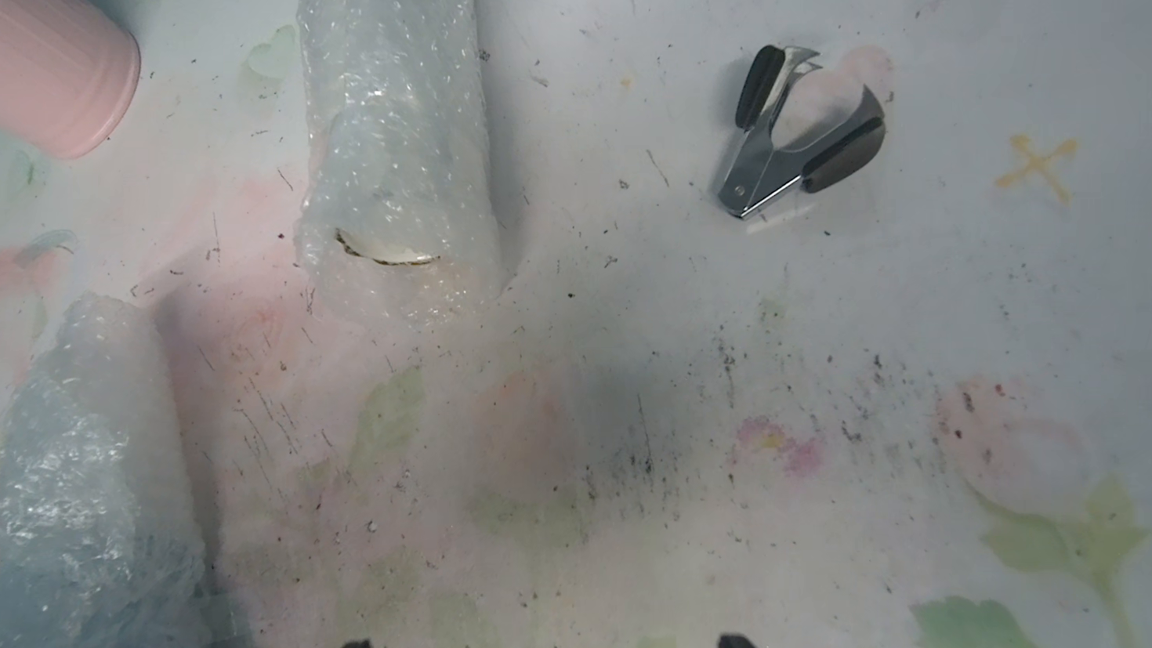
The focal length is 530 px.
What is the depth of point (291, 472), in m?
0.24
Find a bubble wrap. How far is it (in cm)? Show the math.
Location: (396, 237)
Opposite edges: (307, 97), (482, 97)
Size in the image = 482 - 307 = 175 px
Physical size ≈ 6.7 cm
Depth = focal length · physical size / size in the image = 530 · 6.7 / 175 = 20.3 cm
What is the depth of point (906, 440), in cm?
17.4
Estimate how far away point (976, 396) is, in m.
0.17
